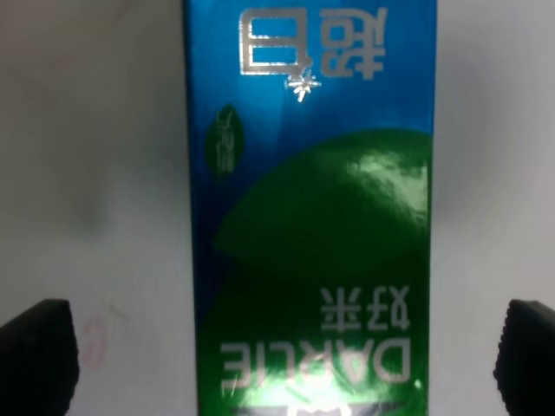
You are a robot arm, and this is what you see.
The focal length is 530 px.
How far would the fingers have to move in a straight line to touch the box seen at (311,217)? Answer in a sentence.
The box seen at (311,217) is located 2.9cm from the end effector's fingertips.
